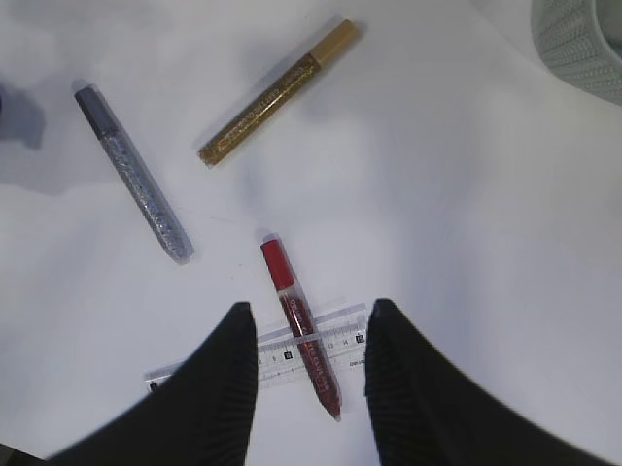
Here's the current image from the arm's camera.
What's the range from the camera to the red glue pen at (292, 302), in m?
Depth: 0.321 m.
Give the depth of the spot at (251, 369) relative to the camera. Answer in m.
Approximately 0.108 m.
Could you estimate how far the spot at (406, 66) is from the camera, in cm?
That's 31.3 cm.
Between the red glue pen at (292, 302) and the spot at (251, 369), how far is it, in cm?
21.4 cm
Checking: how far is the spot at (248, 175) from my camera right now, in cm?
It's about 32.4 cm away.
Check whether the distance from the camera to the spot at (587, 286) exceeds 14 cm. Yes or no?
Yes
